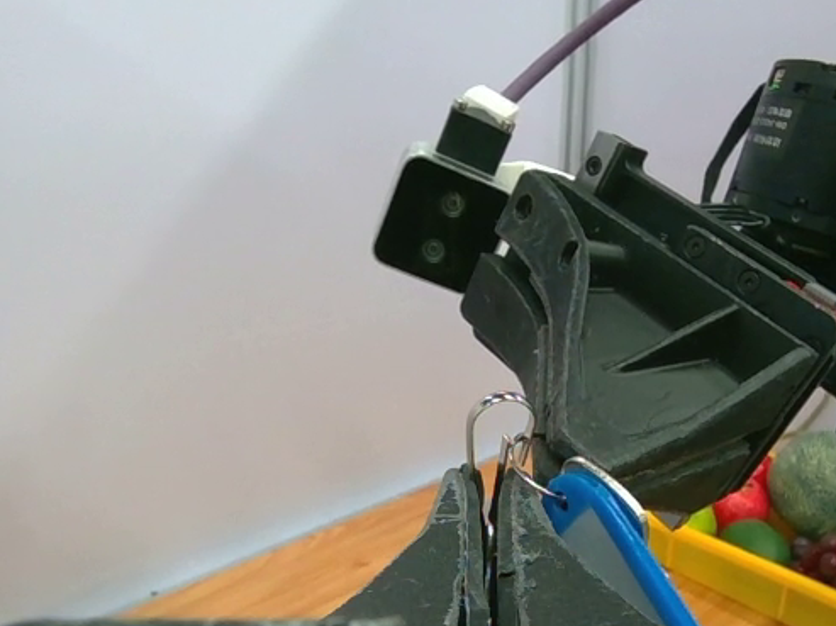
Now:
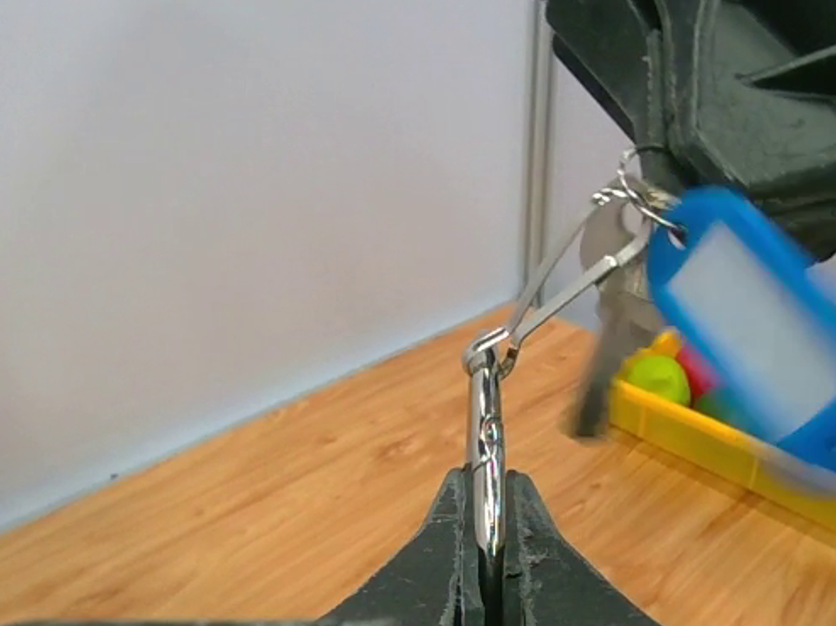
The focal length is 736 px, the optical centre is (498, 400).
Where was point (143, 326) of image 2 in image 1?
[196, 449]
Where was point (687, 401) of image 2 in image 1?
[714, 530]
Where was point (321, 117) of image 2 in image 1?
[371, 266]
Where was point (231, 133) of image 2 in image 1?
[291, 278]
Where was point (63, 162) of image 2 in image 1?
[143, 300]
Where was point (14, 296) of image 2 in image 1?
[86, 417]
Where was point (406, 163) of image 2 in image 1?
[445, 307]
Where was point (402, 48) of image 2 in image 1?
hidden
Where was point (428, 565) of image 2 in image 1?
on the gripper
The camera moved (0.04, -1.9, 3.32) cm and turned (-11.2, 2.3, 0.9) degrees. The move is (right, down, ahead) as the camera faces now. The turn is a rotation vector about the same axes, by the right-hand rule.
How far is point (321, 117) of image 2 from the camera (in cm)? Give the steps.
In image 1: (371, 266)
Lens distortion: small
Corrected for the turn = (371, 266) rotated by (11.2, -2.3, -0.9) degrees = (329, 110)
Shift in x = 329 - 321 = 8 px, too small to triangulate
Depth: about 75.3 cm
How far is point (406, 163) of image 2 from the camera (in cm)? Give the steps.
In image 1: (445, 307)
Lens distortion: small
Corrected for the turn = (445, 307) rotated by (11.2, -2.3, -0.9) degrees = (409, 156)
Shift in y = 156 - 163 = -7 px, too small to triangulate
Depth: about 86.0 cm
